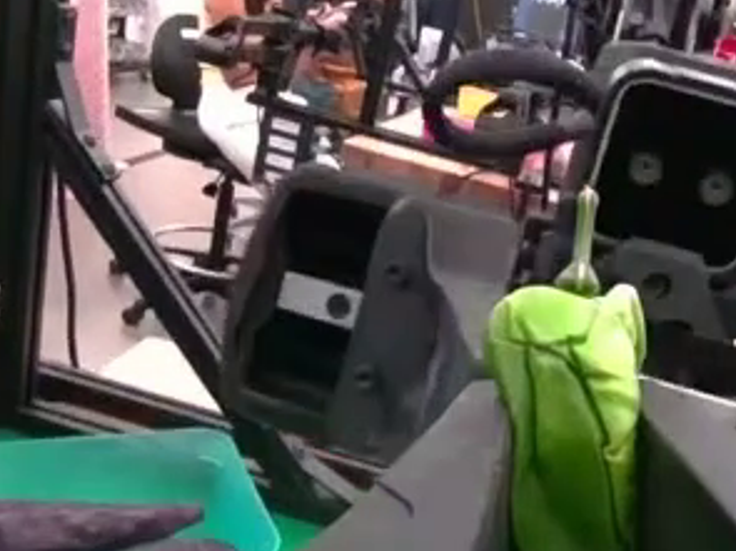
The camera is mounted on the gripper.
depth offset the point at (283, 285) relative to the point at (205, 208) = -10.6 feet
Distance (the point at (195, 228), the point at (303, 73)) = 3.4 feet
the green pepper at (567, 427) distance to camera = 0.3 feet
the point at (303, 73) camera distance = 8.1 feet
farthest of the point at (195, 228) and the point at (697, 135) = the point at (195, 228)
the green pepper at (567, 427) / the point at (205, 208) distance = 11.2 feet
